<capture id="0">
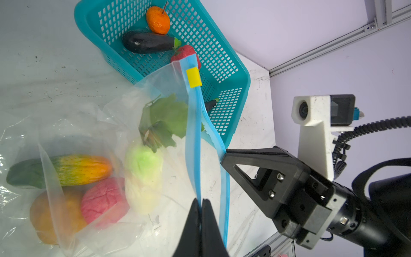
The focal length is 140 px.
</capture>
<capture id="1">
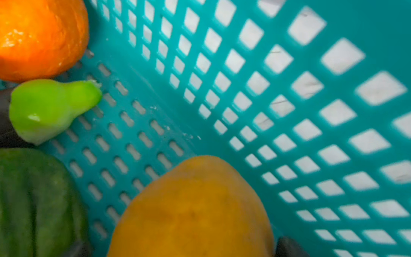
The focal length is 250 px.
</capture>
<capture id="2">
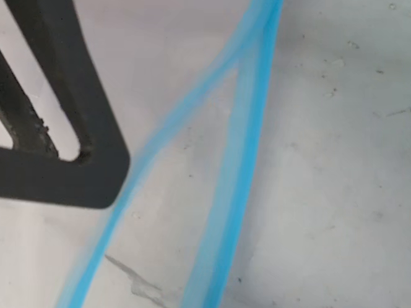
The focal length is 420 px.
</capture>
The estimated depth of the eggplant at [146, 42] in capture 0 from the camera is 329mm.
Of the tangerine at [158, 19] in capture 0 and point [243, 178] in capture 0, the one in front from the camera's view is point [243, 178] in capture 0.
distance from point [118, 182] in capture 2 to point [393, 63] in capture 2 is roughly 152mm
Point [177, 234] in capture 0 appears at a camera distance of 342mm.
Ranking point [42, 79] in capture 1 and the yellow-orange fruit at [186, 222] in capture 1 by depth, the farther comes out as point [42, 79] in capture 1.
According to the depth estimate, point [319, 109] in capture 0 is 149mm from the camera.
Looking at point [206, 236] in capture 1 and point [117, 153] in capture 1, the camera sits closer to point [206, 236] in capture 1.
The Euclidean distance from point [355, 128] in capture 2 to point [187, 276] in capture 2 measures 90mm.
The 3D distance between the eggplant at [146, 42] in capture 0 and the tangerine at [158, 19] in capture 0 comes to 67mm.
